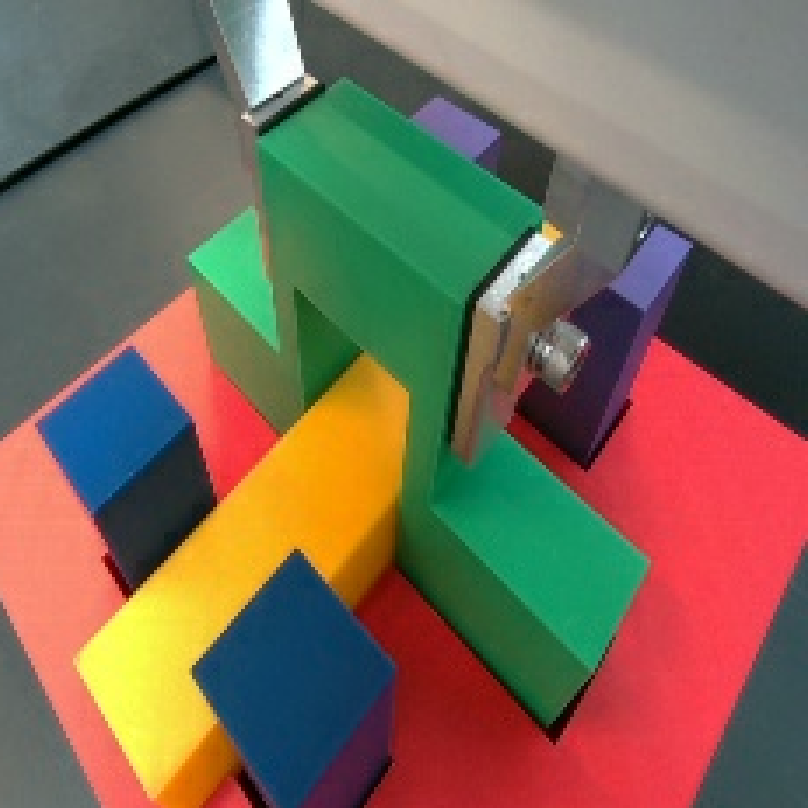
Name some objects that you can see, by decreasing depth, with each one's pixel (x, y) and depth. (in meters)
- purple block: [449, 124], 0.201 m
- purple block: [620, 323], 0.160 m
- blue block: [127, 445], 0.138 m

